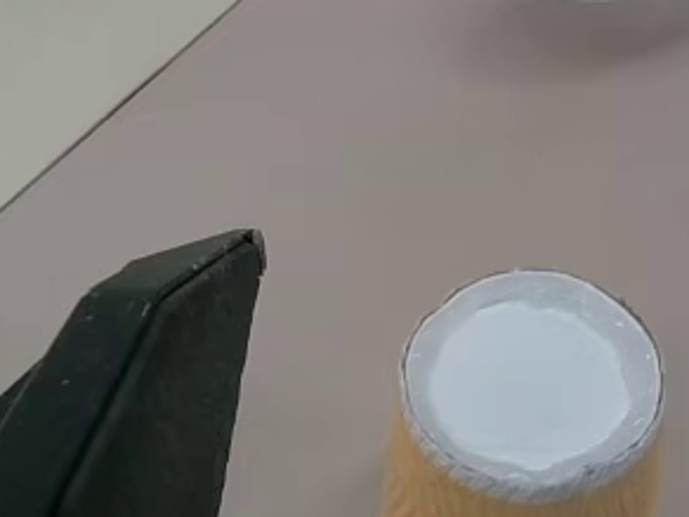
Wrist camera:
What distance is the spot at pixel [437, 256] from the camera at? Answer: 0.311 metres
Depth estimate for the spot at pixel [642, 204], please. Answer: 0.316 metres
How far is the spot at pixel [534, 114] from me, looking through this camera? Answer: 0.354 metres
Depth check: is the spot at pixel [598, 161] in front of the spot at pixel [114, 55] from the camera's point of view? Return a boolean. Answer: true
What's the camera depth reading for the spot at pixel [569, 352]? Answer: 0.178 metres
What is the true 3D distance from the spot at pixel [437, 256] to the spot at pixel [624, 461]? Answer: 0.151 metres
